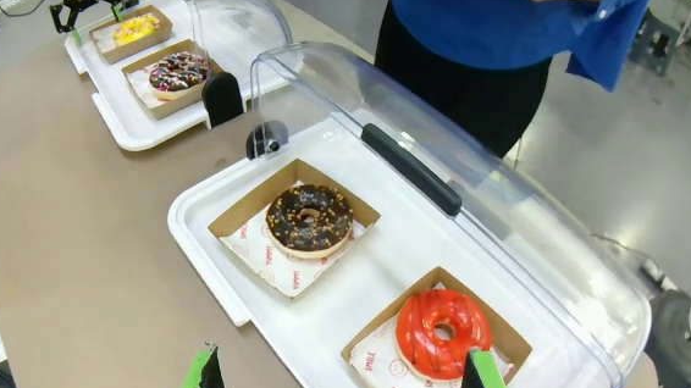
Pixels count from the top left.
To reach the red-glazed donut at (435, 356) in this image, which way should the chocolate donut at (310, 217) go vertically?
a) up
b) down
b)
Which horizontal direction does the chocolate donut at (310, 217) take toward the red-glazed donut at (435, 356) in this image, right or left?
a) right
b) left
a)
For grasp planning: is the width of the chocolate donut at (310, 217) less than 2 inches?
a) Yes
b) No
b)
